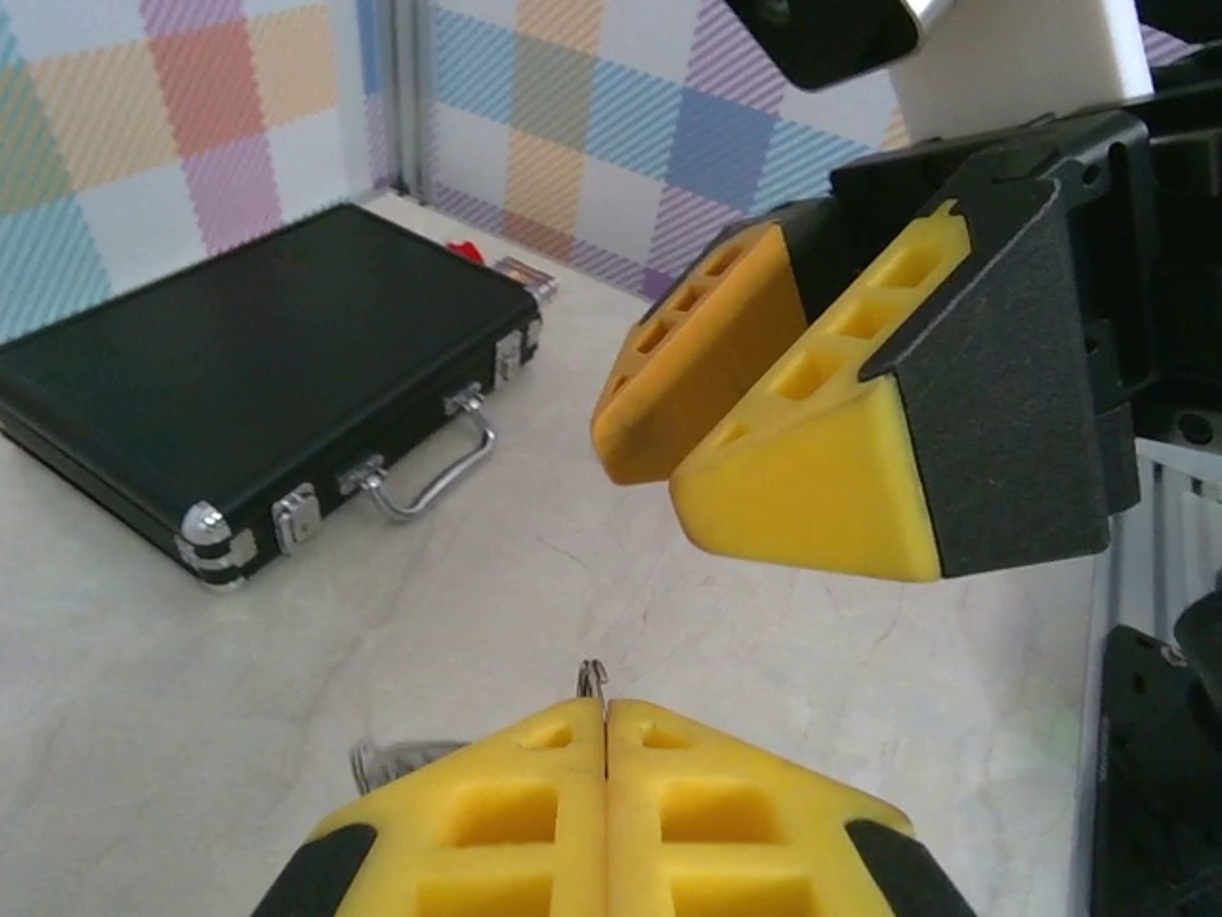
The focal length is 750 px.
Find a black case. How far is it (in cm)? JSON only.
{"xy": [210, 402], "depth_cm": 42.4}
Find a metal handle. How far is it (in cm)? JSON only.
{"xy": [371, 476], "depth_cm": 45.1}
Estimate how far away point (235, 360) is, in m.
0.452
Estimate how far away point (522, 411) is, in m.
0.555
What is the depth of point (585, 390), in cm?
58.4
